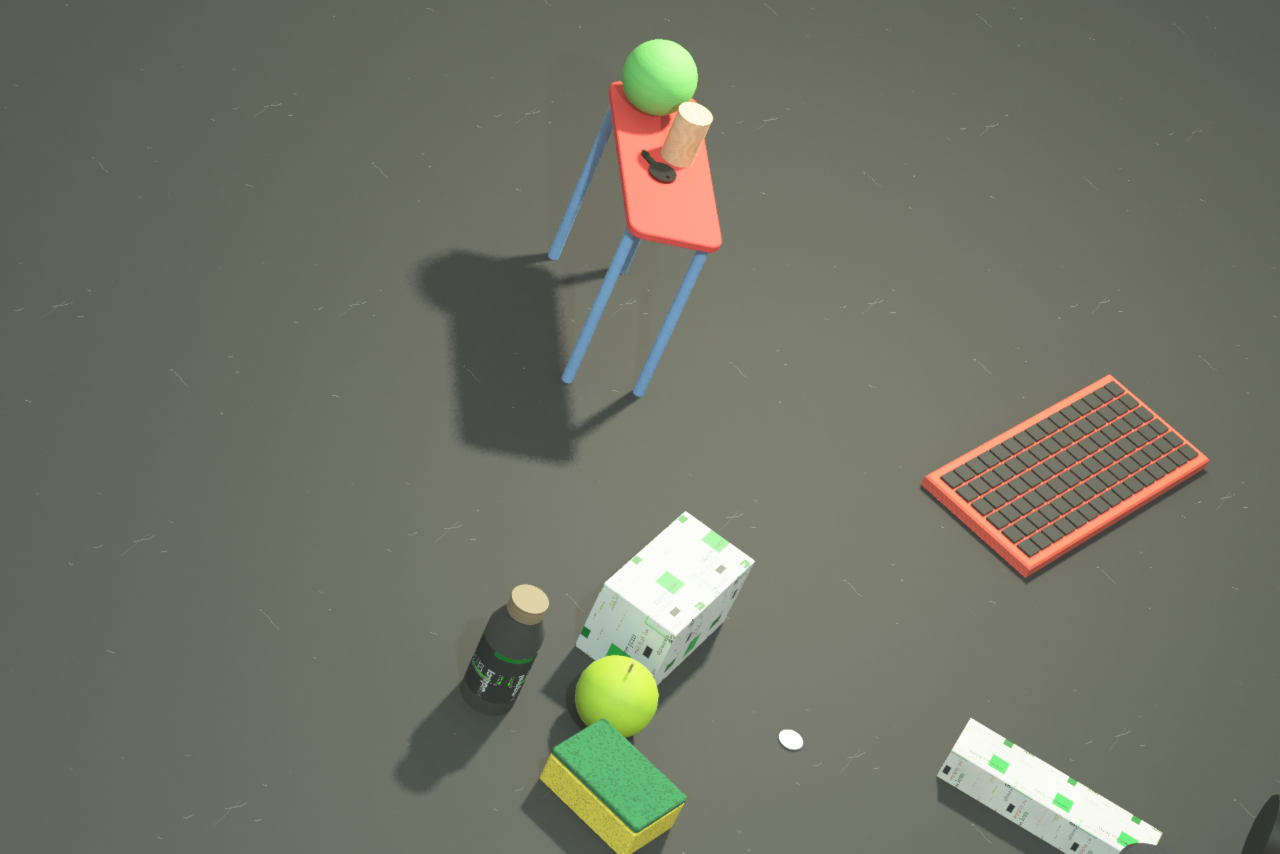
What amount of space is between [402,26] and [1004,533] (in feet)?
2.607

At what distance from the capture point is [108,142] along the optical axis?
9.477 ft

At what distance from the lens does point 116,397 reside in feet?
8.710

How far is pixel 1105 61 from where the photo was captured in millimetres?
3564

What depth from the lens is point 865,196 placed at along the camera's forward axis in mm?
3221

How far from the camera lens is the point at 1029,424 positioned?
301.6cm

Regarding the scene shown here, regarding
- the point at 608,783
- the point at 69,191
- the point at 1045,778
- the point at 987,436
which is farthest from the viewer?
the point at 987,436

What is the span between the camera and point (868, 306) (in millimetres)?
3090

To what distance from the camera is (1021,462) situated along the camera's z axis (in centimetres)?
296.9

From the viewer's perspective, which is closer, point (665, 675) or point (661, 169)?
point (665, 675)

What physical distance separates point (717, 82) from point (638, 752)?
984 millimetres

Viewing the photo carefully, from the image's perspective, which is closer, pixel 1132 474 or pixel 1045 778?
pixel 1045 778

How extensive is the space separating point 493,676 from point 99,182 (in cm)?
64.3

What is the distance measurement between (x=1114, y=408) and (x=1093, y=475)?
0.352ft

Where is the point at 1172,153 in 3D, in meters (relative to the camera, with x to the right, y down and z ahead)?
(0.573, -0.294, 3.472)

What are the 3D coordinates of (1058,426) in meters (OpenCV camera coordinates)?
(0.392, 0.000, 3.025)

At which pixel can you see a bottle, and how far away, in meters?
(506, 652), 2.489 meters

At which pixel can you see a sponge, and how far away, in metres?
(613, 787), 2.471 metres

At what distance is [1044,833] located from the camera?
2.636 metres
